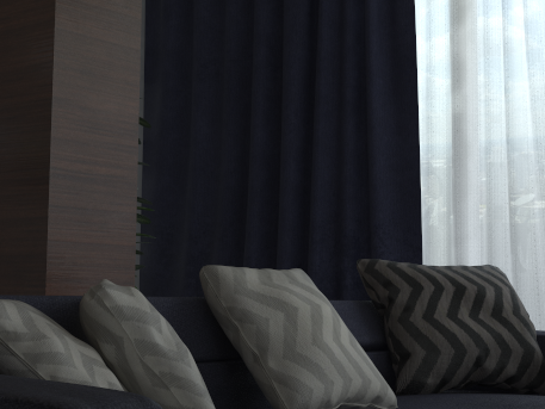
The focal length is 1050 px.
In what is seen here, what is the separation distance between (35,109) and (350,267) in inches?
68.5

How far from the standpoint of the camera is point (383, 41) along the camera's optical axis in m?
4.81

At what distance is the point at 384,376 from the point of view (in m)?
3.45

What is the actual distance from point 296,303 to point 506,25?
218cm

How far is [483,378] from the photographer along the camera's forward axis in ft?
11.4

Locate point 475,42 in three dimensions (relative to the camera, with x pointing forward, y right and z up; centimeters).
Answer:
(465, 87, 70)

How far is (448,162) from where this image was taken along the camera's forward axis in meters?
4.69

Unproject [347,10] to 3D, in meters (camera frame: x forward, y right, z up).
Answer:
(4.89, 0.34, 0.90)

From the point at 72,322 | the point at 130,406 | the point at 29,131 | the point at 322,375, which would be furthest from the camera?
the point at 29,131

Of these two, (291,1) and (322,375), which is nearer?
(322,375)

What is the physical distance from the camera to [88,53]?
380 cm

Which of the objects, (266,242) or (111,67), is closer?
(111,67)

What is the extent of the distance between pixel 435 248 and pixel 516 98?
28.4 inches

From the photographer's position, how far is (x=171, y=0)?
550 cm

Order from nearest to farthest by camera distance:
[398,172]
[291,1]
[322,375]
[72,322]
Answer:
1. [72,322]
2. [322,375]
3. [398,172]
4. [291,1]

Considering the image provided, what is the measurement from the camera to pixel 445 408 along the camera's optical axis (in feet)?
10.0

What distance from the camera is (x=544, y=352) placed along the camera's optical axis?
3676mm

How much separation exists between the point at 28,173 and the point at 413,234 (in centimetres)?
178

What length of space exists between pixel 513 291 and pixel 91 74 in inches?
65.6

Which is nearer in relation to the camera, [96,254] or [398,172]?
[96,254]

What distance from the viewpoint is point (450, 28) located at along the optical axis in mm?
4642

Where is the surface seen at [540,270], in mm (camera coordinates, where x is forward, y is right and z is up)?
(4402, 1074, -262)

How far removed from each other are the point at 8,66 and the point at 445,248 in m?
2.04
